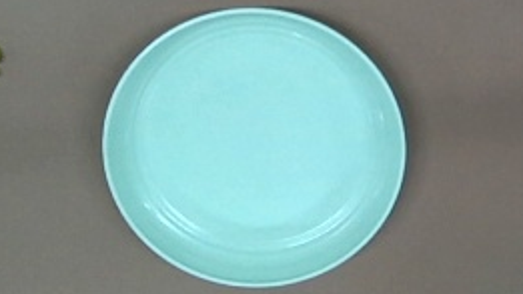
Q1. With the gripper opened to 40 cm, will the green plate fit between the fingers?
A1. yes

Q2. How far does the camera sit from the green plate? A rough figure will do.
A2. approx. 53 cm

